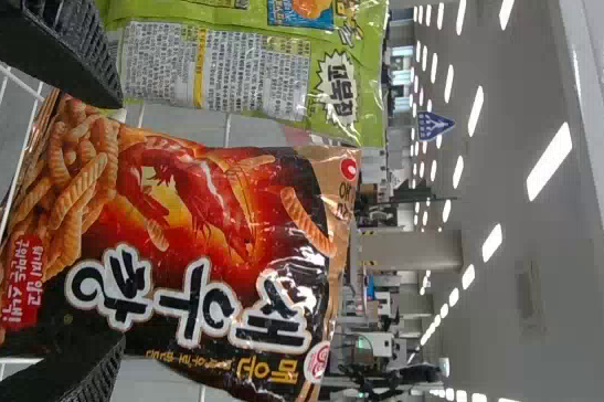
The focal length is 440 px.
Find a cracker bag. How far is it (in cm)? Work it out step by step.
Location: (197, 249)
Endpoints: (7, 224), (339, 287)
Size in pixels = √((339 − 7)² + (287 − 224)²) = 338 px
Physical size ≈ 19.9 cm
Distance = focal length × physical size / size in pixels = 440 × 19.9 / 338 = 25.9 cm
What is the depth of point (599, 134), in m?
0.275
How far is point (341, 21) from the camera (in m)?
0.326
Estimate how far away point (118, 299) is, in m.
0.233
